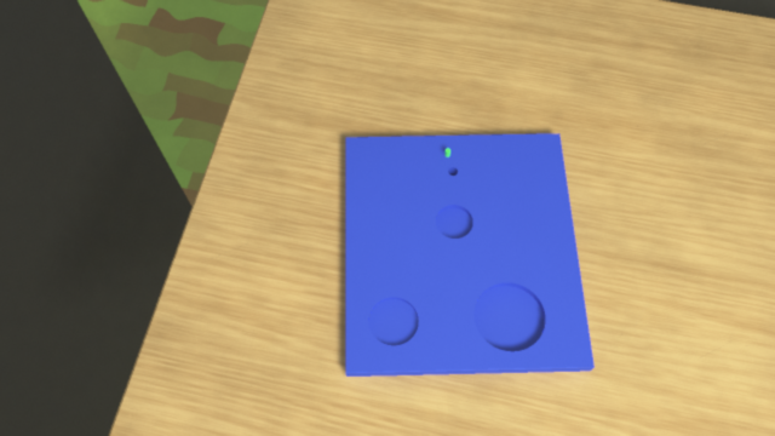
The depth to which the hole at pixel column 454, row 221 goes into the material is 0.006 m.
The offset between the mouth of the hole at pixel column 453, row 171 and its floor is 0.011 m.
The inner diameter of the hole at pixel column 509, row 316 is 0.052 m.
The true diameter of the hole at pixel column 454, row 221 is 0.029 m.
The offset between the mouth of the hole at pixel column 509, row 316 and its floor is 0.007 m.
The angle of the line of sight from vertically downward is 25 deg.
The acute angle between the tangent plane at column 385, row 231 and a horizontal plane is 0 deg.
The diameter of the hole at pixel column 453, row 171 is 0.008 m.
